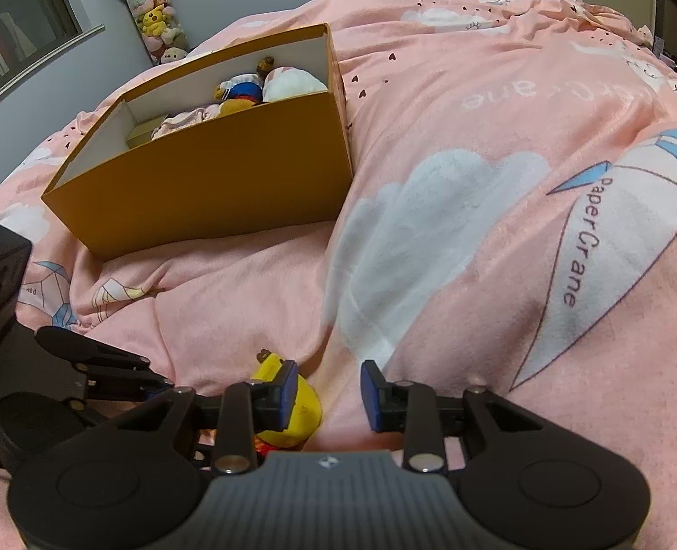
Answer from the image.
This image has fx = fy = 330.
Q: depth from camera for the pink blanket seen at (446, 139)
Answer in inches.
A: roughly 6.5 in
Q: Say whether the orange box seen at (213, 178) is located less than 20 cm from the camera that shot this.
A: no
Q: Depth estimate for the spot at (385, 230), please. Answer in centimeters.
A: roughly 18.0 cm
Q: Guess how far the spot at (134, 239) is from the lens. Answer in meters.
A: roughly 0.288 m
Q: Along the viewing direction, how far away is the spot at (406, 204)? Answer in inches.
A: roughly 6.8 in
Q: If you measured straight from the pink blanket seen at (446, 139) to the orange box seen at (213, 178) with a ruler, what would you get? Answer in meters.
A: roughly 0.171 m
